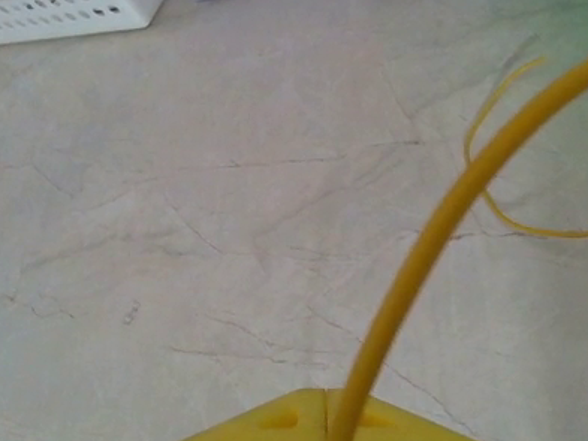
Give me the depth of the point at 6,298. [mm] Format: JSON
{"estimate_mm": 336}

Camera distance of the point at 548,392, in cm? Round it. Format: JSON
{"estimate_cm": 19}

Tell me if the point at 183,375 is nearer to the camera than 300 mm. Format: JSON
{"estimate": true}

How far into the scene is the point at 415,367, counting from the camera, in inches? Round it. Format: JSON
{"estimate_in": 9}

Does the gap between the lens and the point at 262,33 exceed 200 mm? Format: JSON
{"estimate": true}

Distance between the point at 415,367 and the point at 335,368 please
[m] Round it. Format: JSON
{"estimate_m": 0.03}

